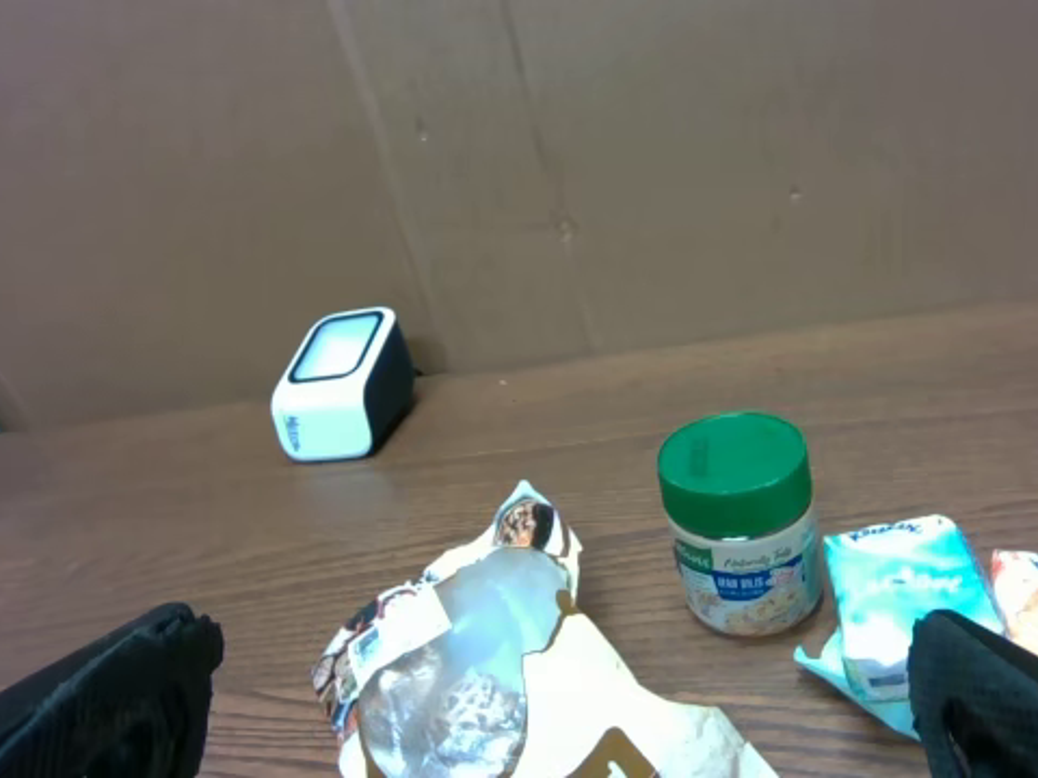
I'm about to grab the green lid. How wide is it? 62 millimetres
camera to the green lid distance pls 300 millimetres
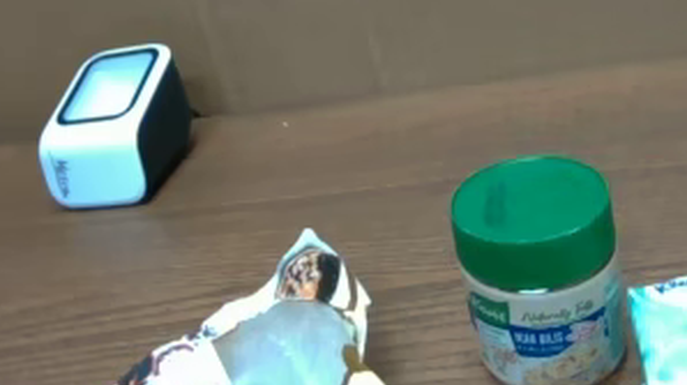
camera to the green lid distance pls 300 millimetres
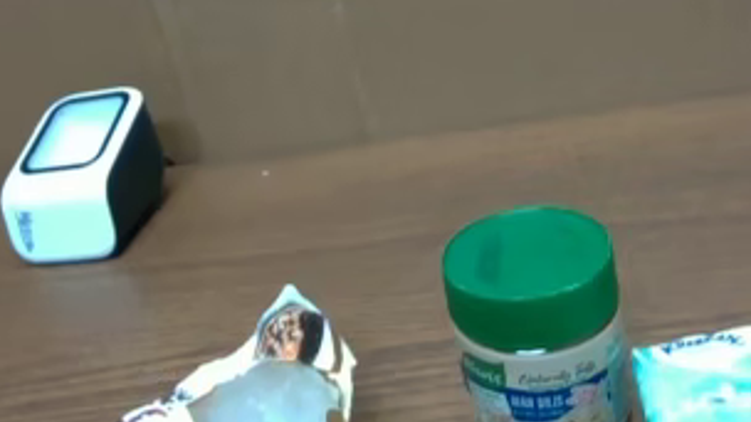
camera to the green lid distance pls 300 millimetres
